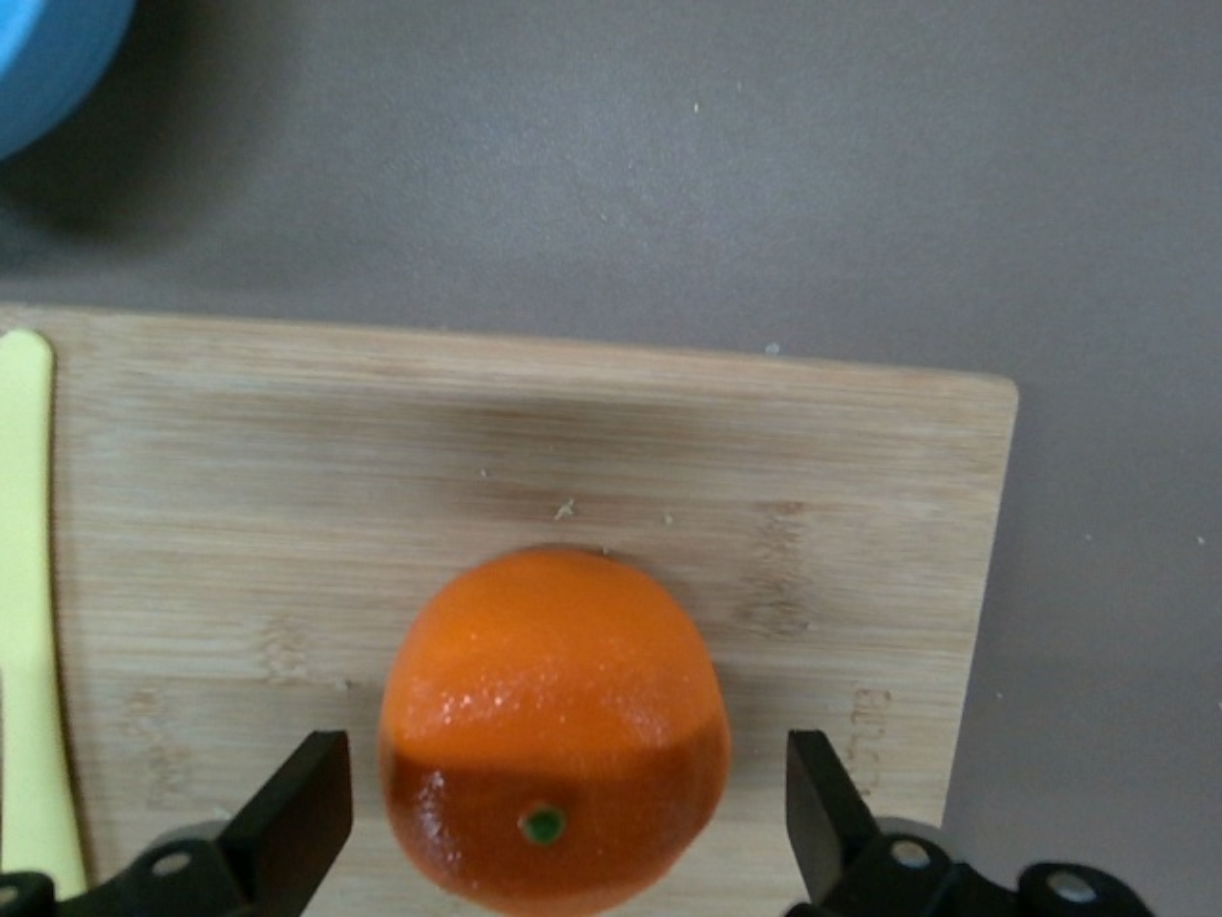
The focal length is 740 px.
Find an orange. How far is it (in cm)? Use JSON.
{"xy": [554, 736], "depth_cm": 13.5}
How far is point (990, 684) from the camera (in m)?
0.21
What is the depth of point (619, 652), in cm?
14.3
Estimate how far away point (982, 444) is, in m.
0.18
